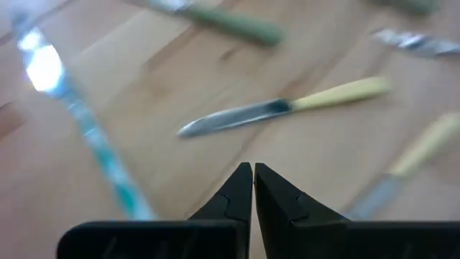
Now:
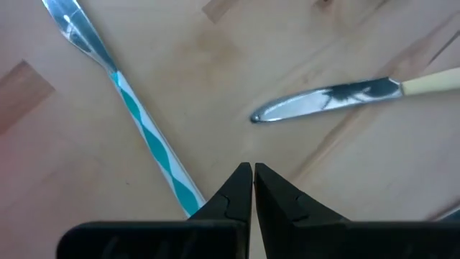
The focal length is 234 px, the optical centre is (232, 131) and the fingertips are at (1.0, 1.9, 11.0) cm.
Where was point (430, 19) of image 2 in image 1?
[305, 60]
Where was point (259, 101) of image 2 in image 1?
[186, 121]
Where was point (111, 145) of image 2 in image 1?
[67, 162]
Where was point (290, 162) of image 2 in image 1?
[213, 168]
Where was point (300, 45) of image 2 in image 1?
[214, 82]
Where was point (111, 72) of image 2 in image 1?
[71, 108]
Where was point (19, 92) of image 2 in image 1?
out of view
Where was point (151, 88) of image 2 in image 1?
[105, 117]
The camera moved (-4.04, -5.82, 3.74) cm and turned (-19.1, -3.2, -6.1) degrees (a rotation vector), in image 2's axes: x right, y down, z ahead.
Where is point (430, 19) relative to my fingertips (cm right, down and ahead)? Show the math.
Match in image 1: (305, 60)
Lens distortion: small
Without the rotation = (305, 60) rotated by (19.1, 3.2, 6.1) degrees = (348, -30)
Disparity in x = 348 - 430 = -82 px
Pixels from centre = 348 - 232 = 116 px
Depth = (focal length × move right - pixels from centre × move ahead) / disparity = (234 × (-4.04) - 116 × 3.74) / (-82) = (-945.36 - 433.84) / (-82) = -1379.2 / (-82) = 16.8 cm
Right of the camera ≈ 14.4 cm
Down from the camera ≈ -8.2 cm
From the fingertips = (right, down, depth) - fingertips = (14.4, -8.2, 16.8) - (1.0, 1.9, 11.0) = (13.4, -10.1, 5.8) cm
Between the fingers? no
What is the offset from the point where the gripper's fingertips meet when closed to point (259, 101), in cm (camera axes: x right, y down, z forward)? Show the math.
Match in image 1: (186, 121)
Lens distortion: small
Without the rotation = (186, 121) rotated by (19.1, 3.2, 6.1) degrees = (202, 35)
Disparity in y = 35 - 101 = -66 px
Pixels from centre = 35 - 131 = -96 px
Depth = (focal length × move down - pixels from centre × move ahead) / disparity = (234 × (-5.82) - (-96) × 3.74) / (-66) = (-1361.88 - (-359.04)) / (-66) = -1002.84 / (-66) = 15.2 cm
Right of the camera = (x - centre x) × depth / focal length = (259 - 232) × 15.2 / 234 = 1.8 cm
Down from the camera = (y - centre y) × depth / focal length = (101 - 131) × 15.2 / 234 = -1.9 cm
From the fingertips = (right, down, depth) - fingertips = (1.8, -1.9, 15.2) - (1.0, 1.9, 11.0) = (0.8, -3.8, 4.2) cm
Between the fingers? no
